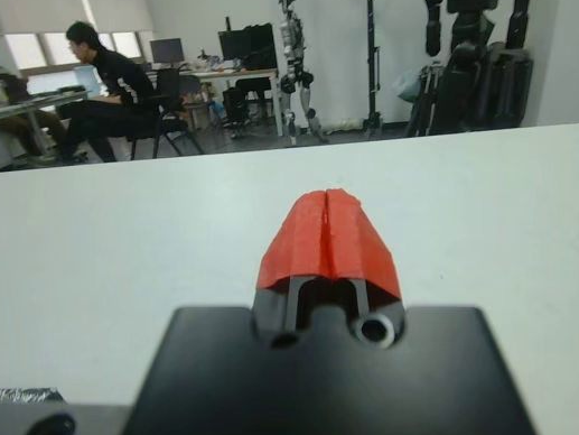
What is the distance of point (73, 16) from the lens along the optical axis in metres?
3.790

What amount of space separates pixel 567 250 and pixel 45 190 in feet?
2.369

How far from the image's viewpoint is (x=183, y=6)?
3.752 m

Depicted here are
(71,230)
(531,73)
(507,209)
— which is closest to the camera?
(507,209)

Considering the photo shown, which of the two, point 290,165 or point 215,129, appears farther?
point 215,129

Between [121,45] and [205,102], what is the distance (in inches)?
59.52

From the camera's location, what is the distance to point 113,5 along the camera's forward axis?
13.446 ft

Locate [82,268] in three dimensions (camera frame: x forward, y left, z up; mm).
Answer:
(339, 196, -49)

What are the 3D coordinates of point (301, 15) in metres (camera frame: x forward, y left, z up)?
(2.815, -0.107, 1.667)

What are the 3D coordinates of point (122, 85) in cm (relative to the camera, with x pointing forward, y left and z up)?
(261.0, 121.0, 95.9)

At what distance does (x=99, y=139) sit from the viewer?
270.8cm

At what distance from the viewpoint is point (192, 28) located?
12.535ft

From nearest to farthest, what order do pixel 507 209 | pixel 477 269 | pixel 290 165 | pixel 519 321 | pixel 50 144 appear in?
1. pixel 519 321
2. pixel 477 269
3. pixel 507 209
4. pixel 290 165
5. pixel 50 144

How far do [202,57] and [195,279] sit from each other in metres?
4.035

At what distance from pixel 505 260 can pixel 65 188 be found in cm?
64.1

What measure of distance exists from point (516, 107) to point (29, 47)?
14.261 feet

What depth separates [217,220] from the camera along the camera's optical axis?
1.314 ft

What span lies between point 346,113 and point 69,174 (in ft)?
8.886

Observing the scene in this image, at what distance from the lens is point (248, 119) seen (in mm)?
3789

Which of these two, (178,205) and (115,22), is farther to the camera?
(115,22)

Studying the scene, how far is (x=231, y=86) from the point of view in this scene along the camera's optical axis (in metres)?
3.667

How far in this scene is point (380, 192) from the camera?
413 millimetres

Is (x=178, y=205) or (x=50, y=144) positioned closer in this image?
(x=178, y=205)
